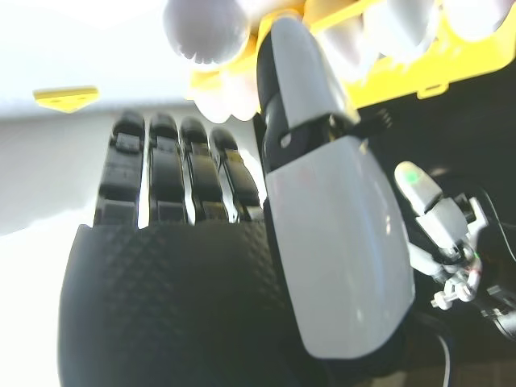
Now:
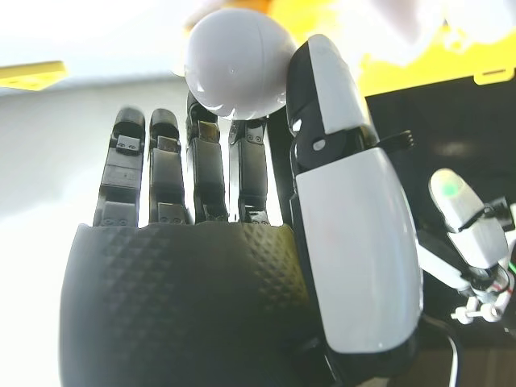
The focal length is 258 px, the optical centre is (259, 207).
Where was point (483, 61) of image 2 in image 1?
[422, 78]
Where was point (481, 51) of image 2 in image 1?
[419, 71]
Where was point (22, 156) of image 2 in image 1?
[47, 168]
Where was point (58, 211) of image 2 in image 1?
[76, 216]
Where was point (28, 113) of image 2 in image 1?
[54, 132]
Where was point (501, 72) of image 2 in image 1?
[438, 87]
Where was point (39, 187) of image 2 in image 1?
[60, 195]
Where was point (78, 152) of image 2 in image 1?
[95, 166]
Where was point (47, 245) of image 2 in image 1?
[64, 246]
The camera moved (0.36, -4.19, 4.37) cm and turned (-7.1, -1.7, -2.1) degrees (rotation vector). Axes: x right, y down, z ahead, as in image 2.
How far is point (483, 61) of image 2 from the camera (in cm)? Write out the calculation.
Same point in image 1: (422, 78)
Lens distortion: too large to triangulate
Estimated depth ≈ 19.5 cm
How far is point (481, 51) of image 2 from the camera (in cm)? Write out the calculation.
Same point in image 1: (419, 71)
Lens distortion: too large to triangulate
Estimated depth ≈ 18.8 cm
